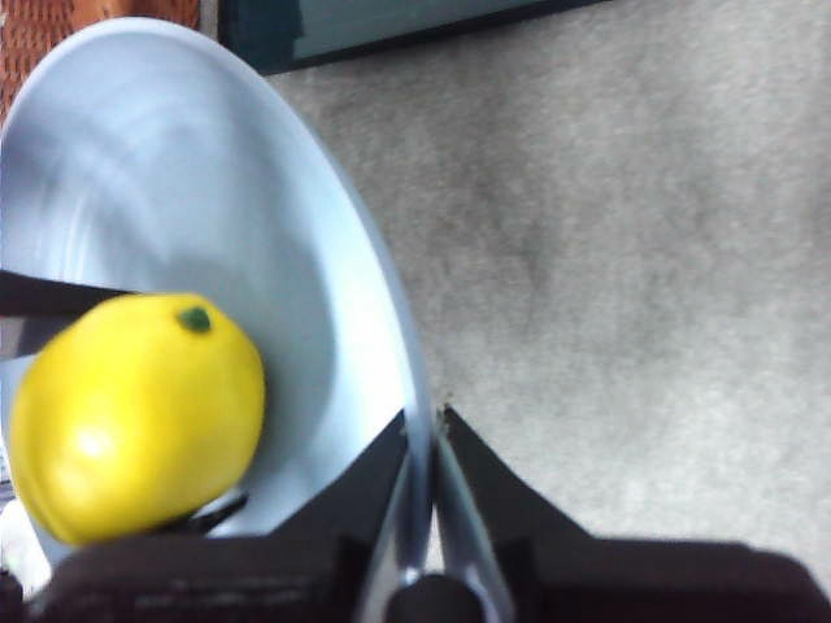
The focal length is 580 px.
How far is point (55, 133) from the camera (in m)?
0.184
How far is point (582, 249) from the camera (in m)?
0.203
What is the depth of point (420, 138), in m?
0.243
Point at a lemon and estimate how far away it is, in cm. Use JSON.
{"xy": [136, 409], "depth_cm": 14.3}
